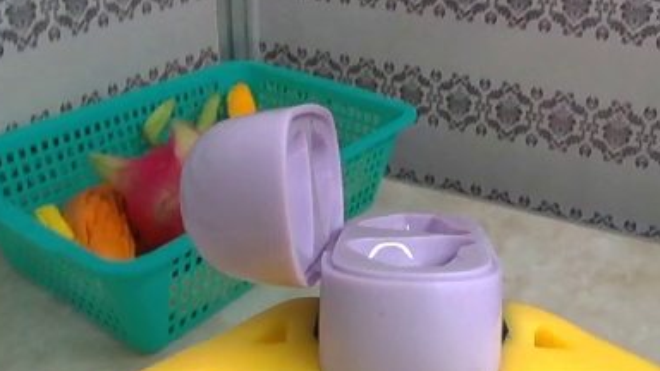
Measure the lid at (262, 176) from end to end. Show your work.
Physical size ≈ 2.0 cm
Edges: (262, 112), (262, 282)
Apparent size = 282 − 112 = 170 px
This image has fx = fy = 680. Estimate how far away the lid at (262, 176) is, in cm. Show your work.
Distance = focal length × physical size ÷ apparent size = 680 × 2.0 ÷ 170 = 8.0 cm
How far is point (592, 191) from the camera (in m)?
0.747
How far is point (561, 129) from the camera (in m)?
0.740
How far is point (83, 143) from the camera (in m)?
0.636
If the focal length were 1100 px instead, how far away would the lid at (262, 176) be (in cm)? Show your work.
Distance = focal length × physical size ÷ apparent size = 1100 × 2.0 ÷ 170 = 12.9 cm
